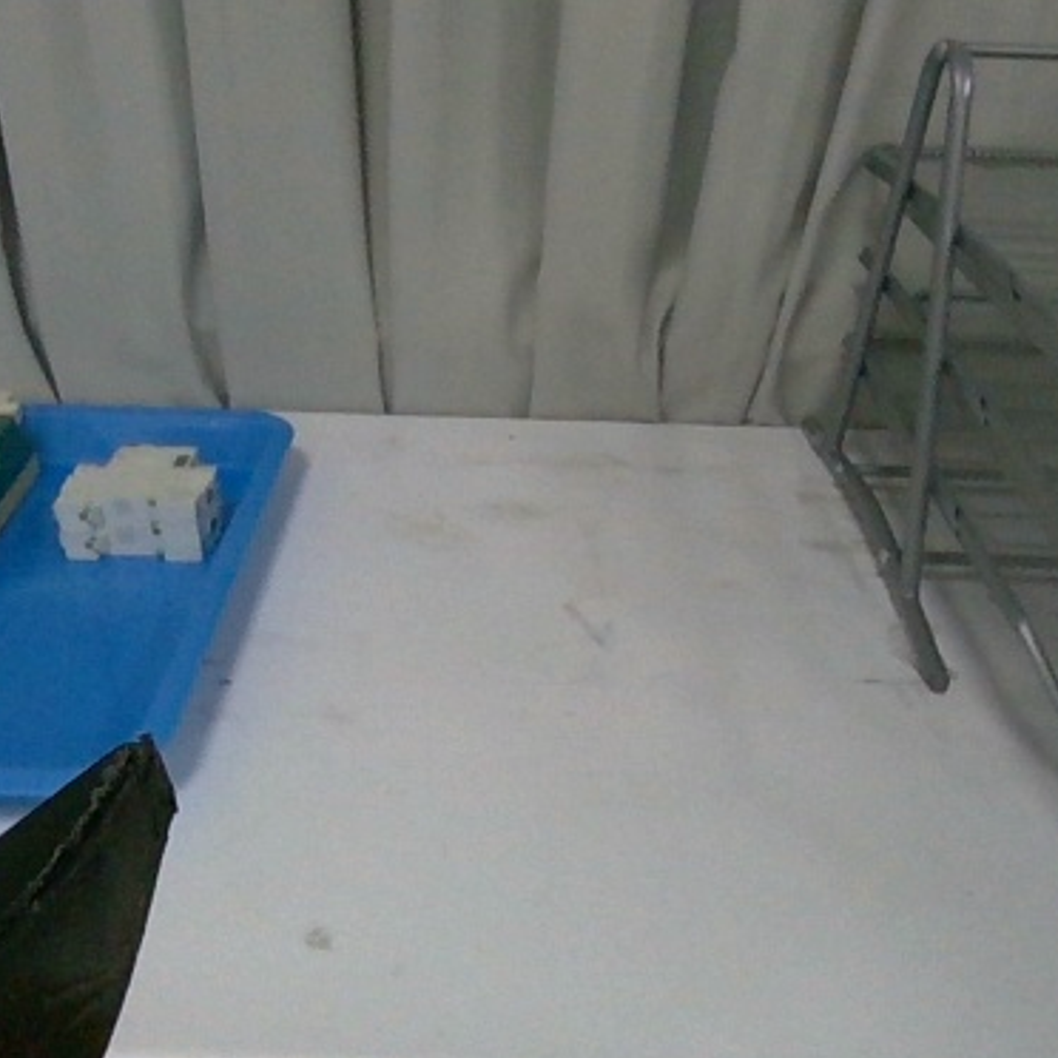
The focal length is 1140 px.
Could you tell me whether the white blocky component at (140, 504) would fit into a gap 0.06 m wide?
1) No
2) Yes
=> 1) No
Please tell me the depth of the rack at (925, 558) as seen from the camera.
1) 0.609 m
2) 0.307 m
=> 1) 0.609 m
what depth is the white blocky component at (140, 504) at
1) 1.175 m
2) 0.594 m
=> 2) 0.594 m
